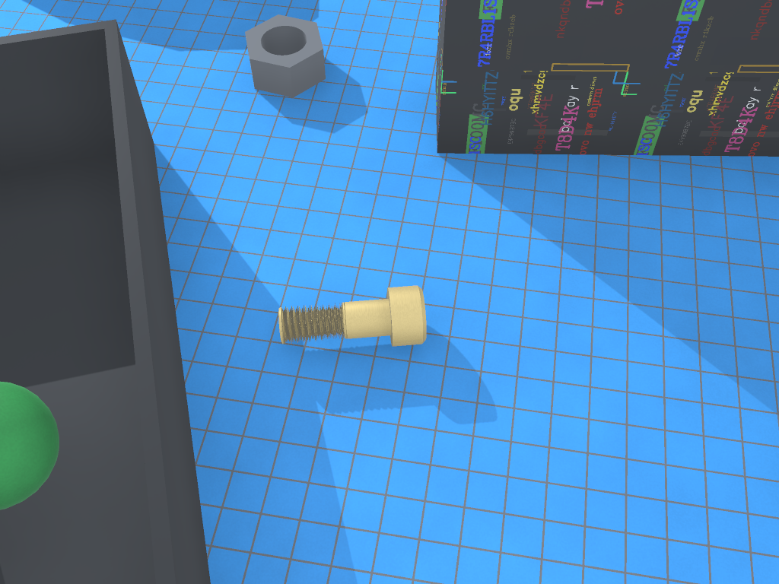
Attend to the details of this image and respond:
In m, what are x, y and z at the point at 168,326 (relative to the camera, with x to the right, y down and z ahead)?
(-0.087, 0.014, 0.345)

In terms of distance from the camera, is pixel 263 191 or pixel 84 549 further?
pixel 263 191

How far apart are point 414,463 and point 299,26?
24.9 centimetres

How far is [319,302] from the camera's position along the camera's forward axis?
0.386m

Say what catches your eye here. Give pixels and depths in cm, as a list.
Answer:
- bolt (362, 318): 35.8 cm

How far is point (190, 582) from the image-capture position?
0.267 metres

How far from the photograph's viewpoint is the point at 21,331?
0.374 meters

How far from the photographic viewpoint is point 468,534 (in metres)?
0.325

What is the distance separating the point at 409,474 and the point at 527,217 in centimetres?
14.3

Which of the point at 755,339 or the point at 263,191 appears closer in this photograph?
the point at 755,339

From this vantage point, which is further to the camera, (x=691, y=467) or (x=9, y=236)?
(x=9, y=236)

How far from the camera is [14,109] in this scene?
15.81 inches

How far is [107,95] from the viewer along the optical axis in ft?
1.338

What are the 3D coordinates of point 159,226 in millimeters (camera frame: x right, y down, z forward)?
(-102, -29, 388)

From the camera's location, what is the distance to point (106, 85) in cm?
40.3

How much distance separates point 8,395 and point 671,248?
0.938ft

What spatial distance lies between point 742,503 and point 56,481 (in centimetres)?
26.1

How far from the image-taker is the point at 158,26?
49.9cm
